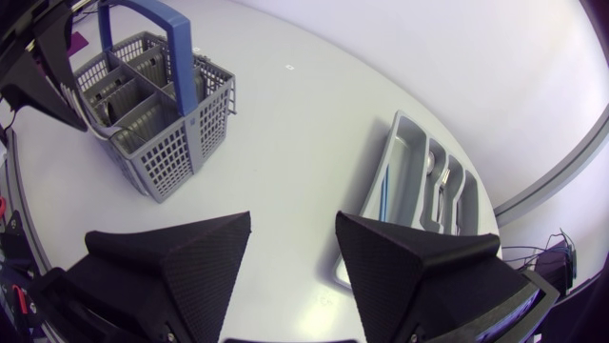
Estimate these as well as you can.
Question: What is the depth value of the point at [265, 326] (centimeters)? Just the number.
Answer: 19.7

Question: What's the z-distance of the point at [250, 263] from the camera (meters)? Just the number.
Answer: 0.237

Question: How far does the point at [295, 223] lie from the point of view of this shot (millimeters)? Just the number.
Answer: 282

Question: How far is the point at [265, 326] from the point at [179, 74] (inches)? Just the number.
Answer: 10.7

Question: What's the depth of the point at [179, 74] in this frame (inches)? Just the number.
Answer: 5.6

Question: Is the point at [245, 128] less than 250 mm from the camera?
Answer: Nope

